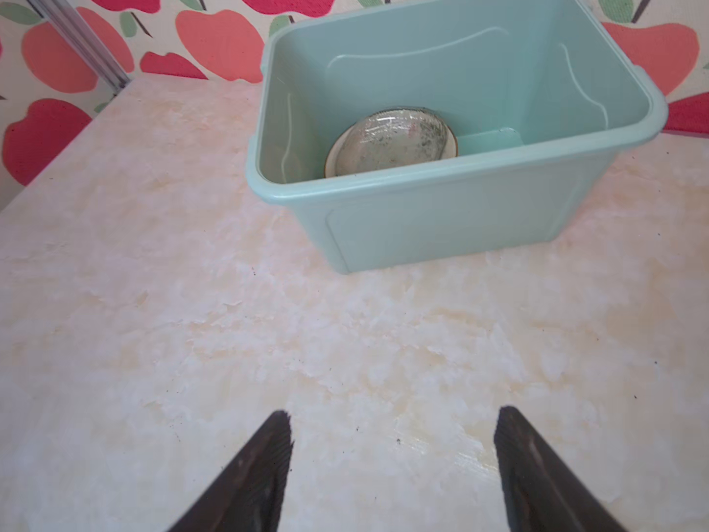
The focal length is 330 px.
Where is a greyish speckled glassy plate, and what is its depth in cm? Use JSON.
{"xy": [391, 143], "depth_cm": 46.8}
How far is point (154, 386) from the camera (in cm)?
39.5
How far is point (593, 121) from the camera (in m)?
0.343
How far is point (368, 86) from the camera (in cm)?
45.6
